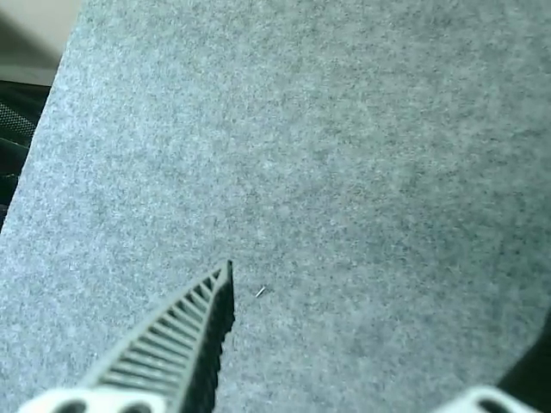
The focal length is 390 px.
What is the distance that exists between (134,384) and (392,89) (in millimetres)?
221

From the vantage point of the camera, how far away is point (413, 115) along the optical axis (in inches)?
9.18

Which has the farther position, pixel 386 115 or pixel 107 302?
pixel 107 302

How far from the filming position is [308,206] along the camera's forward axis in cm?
24.5

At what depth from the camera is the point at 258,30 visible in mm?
286

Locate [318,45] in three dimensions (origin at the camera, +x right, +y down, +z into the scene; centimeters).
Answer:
(3.0, -11.1, 26.6)

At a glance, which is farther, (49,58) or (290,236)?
(49,58)

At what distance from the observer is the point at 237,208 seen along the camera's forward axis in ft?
0.861

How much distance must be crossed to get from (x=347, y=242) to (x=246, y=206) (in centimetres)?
7.1

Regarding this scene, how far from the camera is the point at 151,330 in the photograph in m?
0.091

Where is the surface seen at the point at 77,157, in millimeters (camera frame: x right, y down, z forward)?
(-163, -42, 324)

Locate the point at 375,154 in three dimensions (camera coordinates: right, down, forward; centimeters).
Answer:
(6.2, -3.2, 23.7)

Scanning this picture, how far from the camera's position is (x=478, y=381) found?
7.70 inches

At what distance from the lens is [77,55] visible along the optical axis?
35.0 centimetres

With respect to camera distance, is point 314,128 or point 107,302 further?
point 107,302

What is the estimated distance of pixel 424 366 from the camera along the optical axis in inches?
8.08

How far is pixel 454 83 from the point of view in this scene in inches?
9.00

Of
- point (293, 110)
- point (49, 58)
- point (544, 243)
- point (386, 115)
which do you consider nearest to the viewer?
point (544, 243)

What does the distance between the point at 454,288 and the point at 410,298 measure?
0.023 meters

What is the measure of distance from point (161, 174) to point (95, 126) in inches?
3.30

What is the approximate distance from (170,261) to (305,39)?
0.181 meters

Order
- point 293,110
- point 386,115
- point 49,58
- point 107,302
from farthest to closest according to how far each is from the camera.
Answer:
point 49,58 > point 107,302 > point 293,110 > point 386,115
